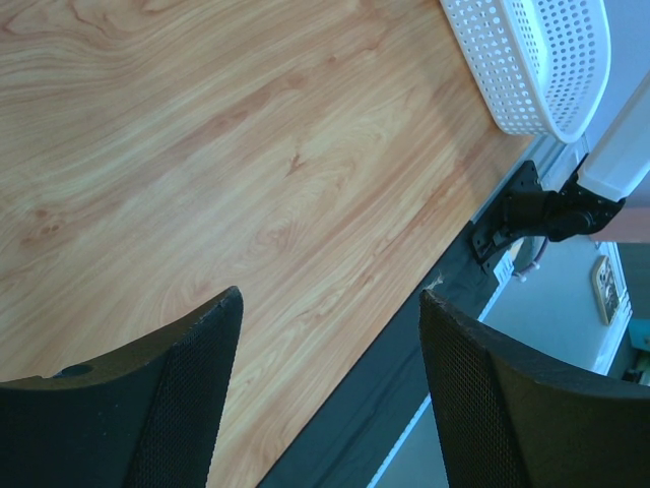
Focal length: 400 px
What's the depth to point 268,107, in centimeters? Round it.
It's roughly 34 cm from the lens.
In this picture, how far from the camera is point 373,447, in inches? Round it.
Close to 17 in.
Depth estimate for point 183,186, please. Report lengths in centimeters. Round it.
It's roughly 30 cm from the lens.
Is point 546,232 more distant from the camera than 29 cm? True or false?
True.
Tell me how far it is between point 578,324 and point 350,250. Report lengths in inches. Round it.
About 23 in.
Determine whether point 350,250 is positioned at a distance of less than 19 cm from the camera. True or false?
False.
